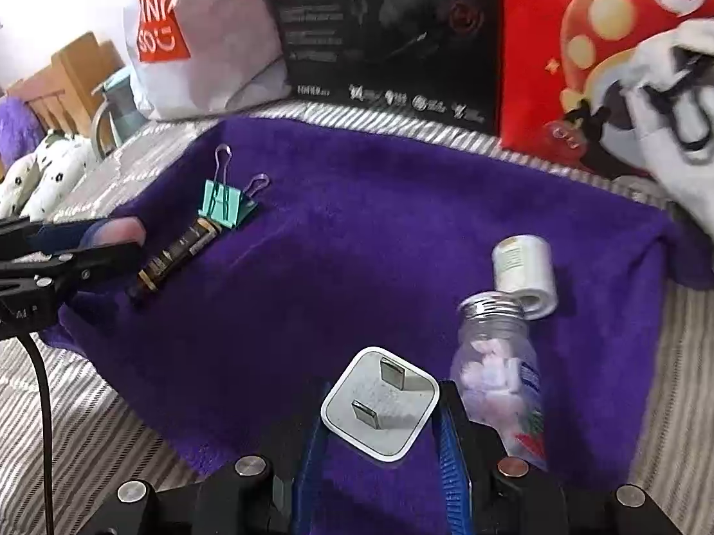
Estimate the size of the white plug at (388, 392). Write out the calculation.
Actual size ≈ 2.7 cm
Edge pixels: (352, 446), (408, 363)
Apparent size = sqrt((408 - 352)^2 + (446 - 363)^2) = 100 px
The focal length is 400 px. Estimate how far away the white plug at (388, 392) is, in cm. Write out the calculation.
Distance from the camera = focal length * actual size / apparent size = 400 * 2.7 / 100 = 10.8 cm
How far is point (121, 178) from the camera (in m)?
0.351
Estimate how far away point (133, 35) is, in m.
0.306
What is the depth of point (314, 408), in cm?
10.0
